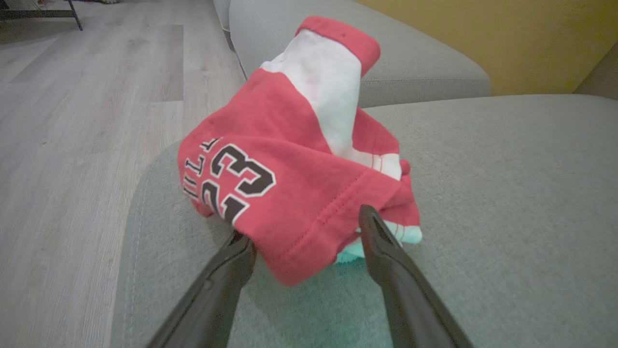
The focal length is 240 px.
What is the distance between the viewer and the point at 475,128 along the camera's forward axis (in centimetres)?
35.2

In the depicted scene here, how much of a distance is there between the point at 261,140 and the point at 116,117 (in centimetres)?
104.8

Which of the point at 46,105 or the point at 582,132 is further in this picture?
the point at 46,105

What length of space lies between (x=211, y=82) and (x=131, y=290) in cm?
117.5

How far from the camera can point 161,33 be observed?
1.614 metres

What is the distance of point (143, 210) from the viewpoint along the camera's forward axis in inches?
9.06

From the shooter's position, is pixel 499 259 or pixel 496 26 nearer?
pixel 499 259

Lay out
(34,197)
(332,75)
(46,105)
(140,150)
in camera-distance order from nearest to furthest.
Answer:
(332,75)
(34,197)
(140,150)
(46,105)

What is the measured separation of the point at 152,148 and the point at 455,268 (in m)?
0.881

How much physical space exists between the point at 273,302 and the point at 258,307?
0.40 inches

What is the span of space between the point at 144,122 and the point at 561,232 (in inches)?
43.41

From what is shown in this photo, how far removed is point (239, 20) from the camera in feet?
3.348

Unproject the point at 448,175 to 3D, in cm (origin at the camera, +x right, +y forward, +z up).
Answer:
(15.3, 26.3, -0.1)

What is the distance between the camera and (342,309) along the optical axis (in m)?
0.157

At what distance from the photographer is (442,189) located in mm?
245

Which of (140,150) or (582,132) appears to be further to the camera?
(140,150)

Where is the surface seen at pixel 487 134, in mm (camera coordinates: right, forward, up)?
(257, 345, 58)

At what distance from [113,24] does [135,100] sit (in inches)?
47.92

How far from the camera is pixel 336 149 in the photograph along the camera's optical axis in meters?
0.143

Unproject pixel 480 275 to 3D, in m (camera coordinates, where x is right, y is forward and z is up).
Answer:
(0.130, 0.181, -0.077)

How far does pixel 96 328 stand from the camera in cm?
42.4

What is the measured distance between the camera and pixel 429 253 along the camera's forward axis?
19.0 centimetres

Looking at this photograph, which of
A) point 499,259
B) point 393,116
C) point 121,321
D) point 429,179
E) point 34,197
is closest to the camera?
point 121,321
